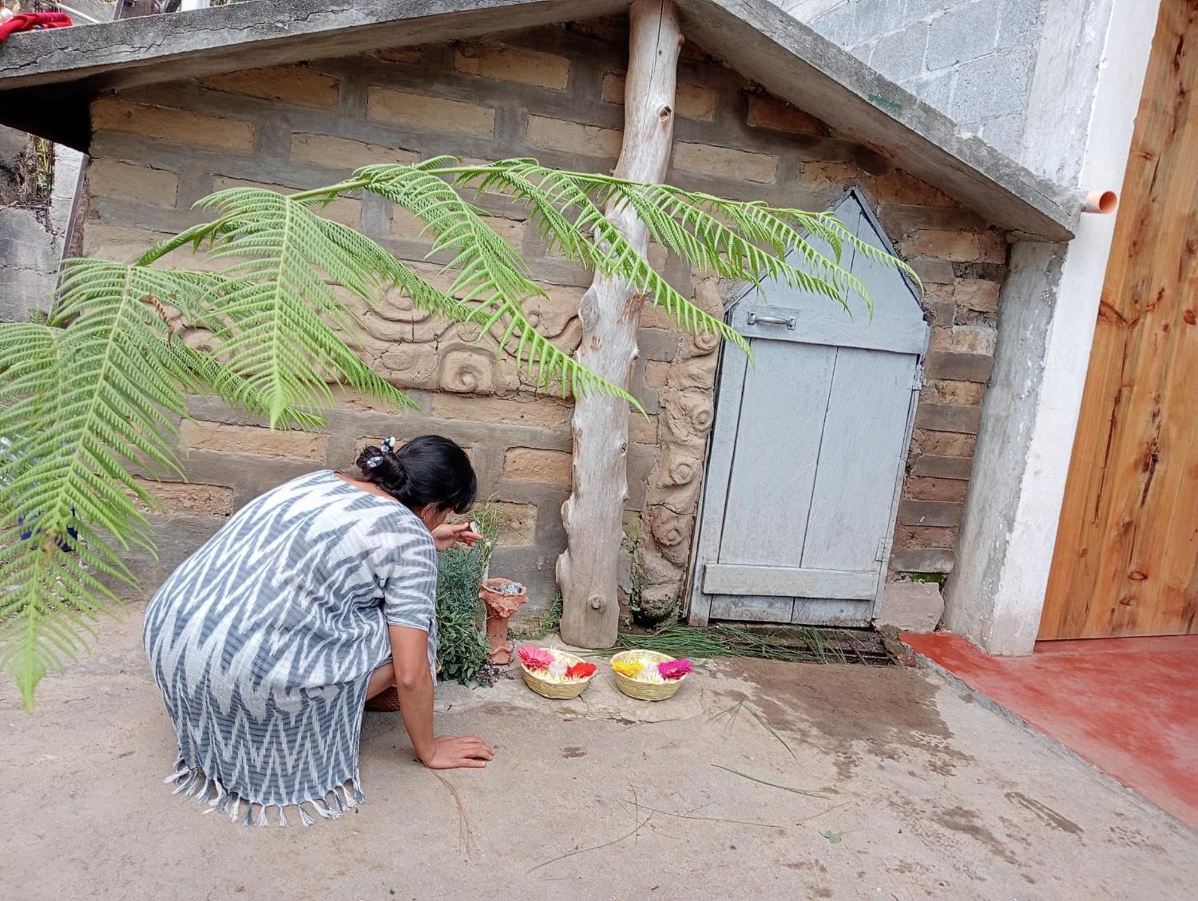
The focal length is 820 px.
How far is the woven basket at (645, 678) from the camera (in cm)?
301.6
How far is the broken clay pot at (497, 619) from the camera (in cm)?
314.6
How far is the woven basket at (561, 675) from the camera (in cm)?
295.5
